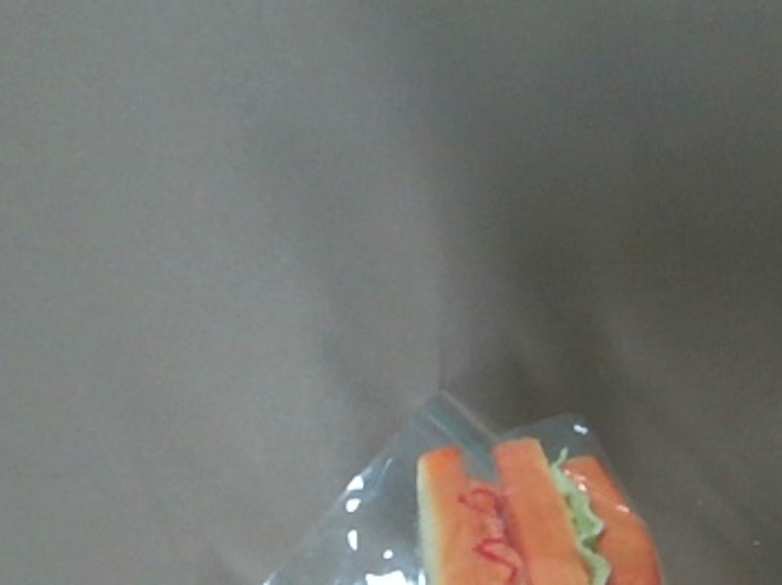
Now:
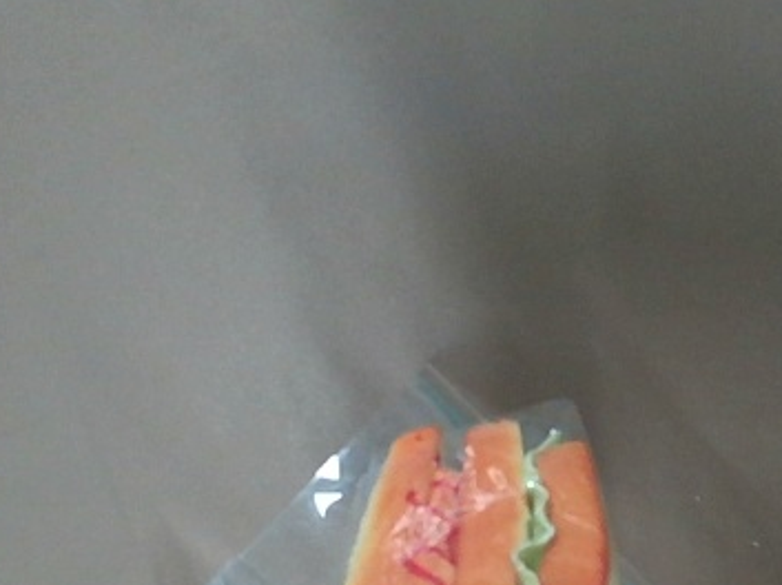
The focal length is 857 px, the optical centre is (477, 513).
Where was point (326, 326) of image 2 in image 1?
[350, 360]
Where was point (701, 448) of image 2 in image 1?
[699, 455]
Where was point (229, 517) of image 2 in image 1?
[268, 537]
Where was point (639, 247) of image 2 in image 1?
[632, 273]
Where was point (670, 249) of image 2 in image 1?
[660, 273]
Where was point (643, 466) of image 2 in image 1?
[646, 474]
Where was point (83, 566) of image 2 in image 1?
out of view
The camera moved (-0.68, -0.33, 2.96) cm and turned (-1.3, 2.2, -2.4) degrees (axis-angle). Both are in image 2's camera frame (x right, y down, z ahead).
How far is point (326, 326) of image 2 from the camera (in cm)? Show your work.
In image 1: (350, 360)
Lens distortion: small
Corrected for the turn = (350, 360) rotated by (1.3, -2.2, 2.4) degrees = (323, 333)
Parallax in y = 333 - 326 = 7 px, too small to triangulate
Estimated depth: about 33.6 cm
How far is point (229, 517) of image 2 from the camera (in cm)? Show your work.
In image 1: (268, 537)
Lens distortion: small
Corrected for the turn = (268, 537) rotated by (1.3, -2.2, 2.4) degrees = (232, 508)
Parallax in y = 508 - 517 = -9 px, too small to triangulate
Estimated depth: about 35.1 cm
